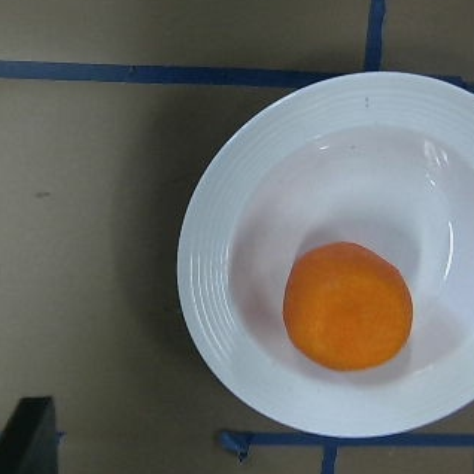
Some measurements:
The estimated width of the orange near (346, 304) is 6.9 centimeters.
